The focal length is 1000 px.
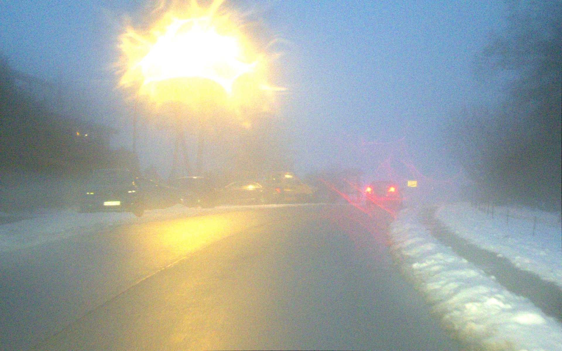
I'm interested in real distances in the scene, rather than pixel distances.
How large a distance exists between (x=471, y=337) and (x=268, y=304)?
2.88 m

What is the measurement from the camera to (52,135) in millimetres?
42675

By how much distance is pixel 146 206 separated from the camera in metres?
31.9

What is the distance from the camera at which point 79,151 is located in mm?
40328

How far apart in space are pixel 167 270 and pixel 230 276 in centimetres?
126

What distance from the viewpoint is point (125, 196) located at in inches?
1247

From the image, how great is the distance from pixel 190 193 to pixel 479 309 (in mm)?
29896

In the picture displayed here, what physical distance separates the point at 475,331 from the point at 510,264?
6.00m

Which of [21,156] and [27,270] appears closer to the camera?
[27,270]

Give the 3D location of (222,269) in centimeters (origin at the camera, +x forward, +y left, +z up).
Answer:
(1448, 82, -140)

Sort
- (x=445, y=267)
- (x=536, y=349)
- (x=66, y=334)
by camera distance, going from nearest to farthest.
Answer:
(x=536, y=349), (x=66, y=334), (x=445, y=267)

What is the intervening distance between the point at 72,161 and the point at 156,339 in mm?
31239

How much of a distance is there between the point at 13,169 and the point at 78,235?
41.7ft

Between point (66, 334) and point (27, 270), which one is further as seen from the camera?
point (27, 270)

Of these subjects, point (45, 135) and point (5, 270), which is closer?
point (5, 270)

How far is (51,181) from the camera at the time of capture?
3748 centimetres

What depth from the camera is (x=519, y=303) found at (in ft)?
32.3

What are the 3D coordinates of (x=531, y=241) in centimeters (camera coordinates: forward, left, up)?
(1790, -450, -124)

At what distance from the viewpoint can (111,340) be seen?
28.2 feet

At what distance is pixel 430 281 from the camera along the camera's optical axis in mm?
12703

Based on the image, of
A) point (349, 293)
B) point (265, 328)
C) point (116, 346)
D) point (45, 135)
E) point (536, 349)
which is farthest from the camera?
point (45, 135)

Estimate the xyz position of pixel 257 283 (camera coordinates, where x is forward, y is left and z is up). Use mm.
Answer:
(12990, 279, -1433)

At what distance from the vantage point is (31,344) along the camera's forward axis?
8413 mm
